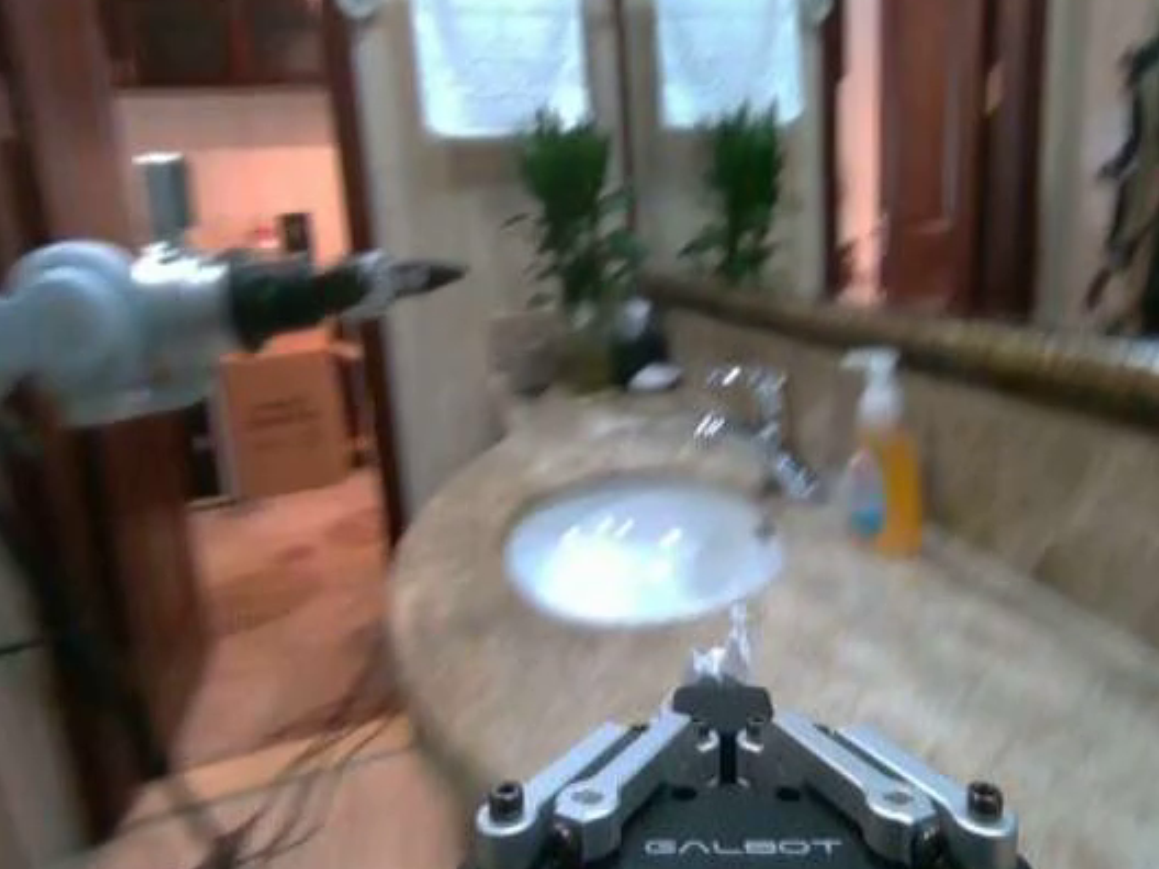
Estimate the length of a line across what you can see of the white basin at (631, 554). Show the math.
Real span ≈ 33.4 cm
Opposite edges: (505, 554), (780, 554)
Span in pixels = 780 − 505 = 275 px
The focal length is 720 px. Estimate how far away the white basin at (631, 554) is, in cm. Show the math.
Depth = focal length × real span ÷ span in pixels = 720 × 33.4 ÷ 275 = 87.4 cm
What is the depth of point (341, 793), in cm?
184.1
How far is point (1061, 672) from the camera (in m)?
0.547
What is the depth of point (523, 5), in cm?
169.4
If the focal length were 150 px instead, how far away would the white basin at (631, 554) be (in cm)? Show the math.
Depth = focal length × real span ÷ span in pixels = 150 × 33.4 ÷ 275 = 18.2 cm
